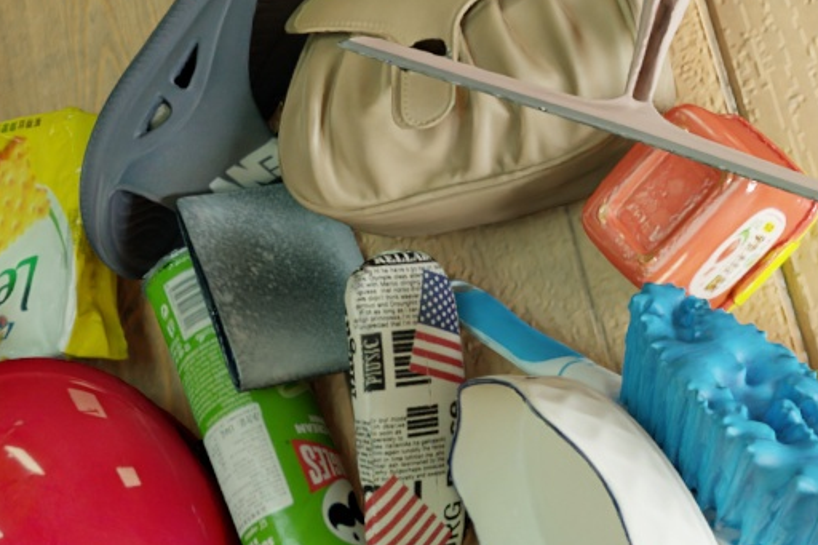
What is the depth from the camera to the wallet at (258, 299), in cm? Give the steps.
Edges: (270, 184), (270, 387)
True size across the line of sight ≈ 11.2 cm
Size in the image = 387 − 184 = 203 px
Focal length ≈ 1470 px
Distance from the camera = focal length × true size ÷ size in the image = 1470 × 11.2 ÷ 203 = 81.1 cm
